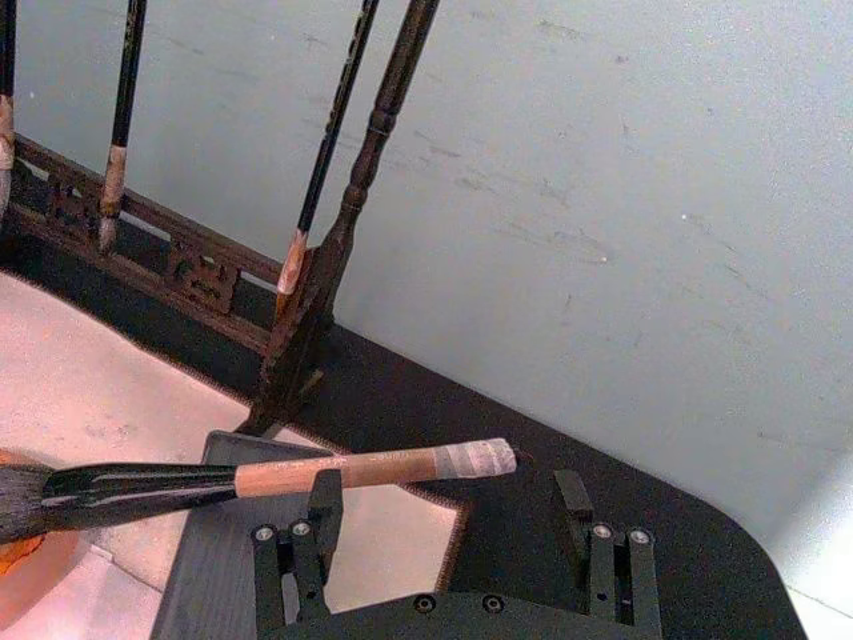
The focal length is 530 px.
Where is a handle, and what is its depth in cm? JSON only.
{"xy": [481, 459], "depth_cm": 21.4}
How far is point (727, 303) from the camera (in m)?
0.398
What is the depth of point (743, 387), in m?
0.417
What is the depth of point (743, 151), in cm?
36.1
